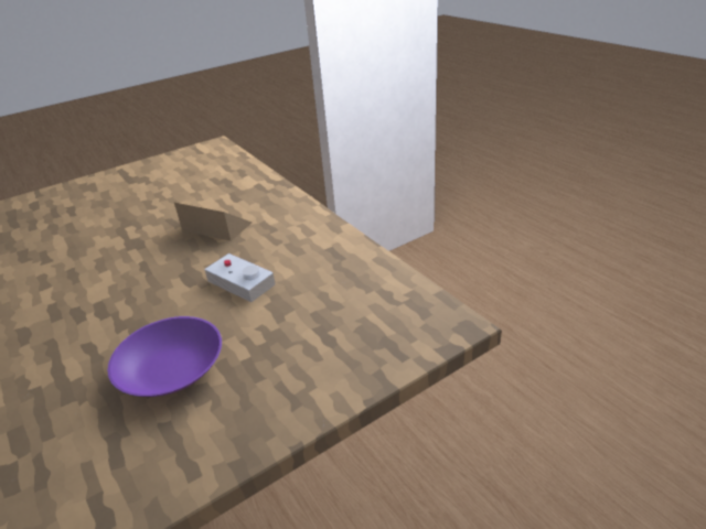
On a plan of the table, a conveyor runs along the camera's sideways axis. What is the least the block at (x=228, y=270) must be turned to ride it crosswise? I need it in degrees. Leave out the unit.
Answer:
50
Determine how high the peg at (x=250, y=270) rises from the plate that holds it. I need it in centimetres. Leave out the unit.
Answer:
1.0
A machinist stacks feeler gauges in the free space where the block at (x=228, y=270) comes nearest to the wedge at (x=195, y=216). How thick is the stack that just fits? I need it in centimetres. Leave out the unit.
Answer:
7.9
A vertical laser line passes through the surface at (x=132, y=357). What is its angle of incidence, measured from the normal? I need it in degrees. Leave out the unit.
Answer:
38
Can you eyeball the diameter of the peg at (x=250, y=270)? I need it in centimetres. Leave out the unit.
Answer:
2.6
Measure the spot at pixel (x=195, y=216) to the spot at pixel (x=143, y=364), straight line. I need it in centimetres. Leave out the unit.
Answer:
33.7
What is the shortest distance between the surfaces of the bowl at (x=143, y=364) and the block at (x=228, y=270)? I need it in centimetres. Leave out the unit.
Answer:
8.5
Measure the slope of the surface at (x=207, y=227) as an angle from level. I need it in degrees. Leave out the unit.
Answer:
90
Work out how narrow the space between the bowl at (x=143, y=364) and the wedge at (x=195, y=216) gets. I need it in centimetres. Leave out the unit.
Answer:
24.1
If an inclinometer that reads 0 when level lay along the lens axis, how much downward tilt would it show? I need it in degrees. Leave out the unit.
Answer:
35
